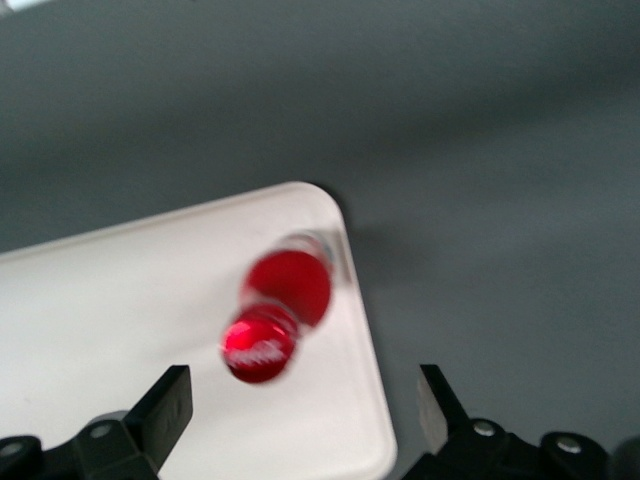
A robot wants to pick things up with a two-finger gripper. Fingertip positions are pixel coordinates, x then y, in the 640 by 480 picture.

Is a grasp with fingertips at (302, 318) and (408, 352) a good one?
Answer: No

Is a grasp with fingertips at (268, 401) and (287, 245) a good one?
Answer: Yes

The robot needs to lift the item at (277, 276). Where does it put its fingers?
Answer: [[220, 290], [328, 325]]

